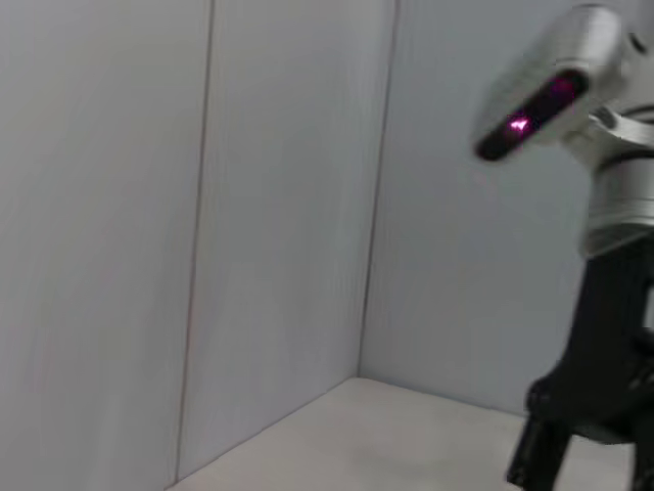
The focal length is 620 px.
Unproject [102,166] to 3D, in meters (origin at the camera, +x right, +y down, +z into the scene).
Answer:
(-0.139, -0.052, 0.400)

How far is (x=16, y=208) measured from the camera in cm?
34.8

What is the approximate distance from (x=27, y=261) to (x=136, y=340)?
0.115 m

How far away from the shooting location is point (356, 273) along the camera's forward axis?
806 millimetres

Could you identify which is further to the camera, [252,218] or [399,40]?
[399,40]

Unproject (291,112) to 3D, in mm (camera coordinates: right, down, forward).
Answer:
(-27, -132, 601)

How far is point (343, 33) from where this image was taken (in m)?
0.677

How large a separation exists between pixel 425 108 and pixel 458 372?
34.1 centimetres

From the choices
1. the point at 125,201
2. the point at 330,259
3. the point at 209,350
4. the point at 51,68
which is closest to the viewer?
the point at 51,68

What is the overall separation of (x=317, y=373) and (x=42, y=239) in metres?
0.439

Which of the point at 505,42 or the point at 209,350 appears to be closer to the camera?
the point at 209,350

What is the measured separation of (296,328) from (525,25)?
17.28 inches

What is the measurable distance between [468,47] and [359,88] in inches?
5.84

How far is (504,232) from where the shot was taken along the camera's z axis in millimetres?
763

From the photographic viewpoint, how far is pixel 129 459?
18.34 inches

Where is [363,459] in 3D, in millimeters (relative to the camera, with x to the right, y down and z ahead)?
(42, 206, 610)

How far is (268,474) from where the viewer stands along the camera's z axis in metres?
0.562

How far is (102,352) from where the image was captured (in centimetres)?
42.4

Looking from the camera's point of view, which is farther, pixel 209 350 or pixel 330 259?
pixel 330 259

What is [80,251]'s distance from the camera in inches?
15.48

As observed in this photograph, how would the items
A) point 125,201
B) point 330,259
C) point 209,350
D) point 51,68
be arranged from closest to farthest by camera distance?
point 51,68, point 125,201, point 209,350, point 330,259

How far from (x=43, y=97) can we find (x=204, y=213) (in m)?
0.172

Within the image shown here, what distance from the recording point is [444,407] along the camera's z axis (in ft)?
2.564
